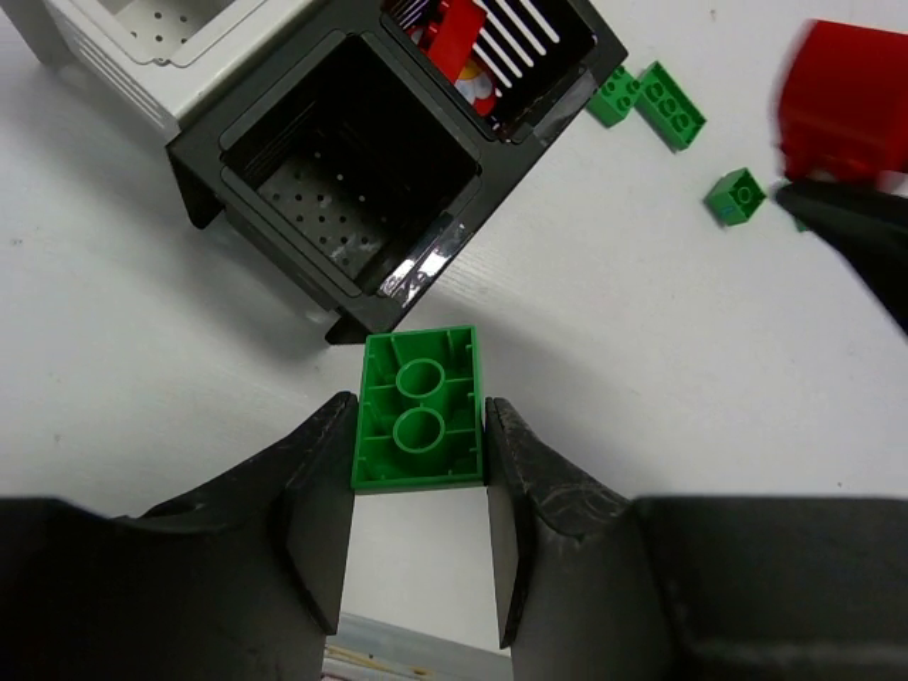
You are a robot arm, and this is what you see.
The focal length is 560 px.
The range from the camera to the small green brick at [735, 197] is 44.0 centimeters.
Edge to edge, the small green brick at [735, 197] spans 4.0 centimeters.
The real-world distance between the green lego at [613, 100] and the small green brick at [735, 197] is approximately 13.1 centimeters.
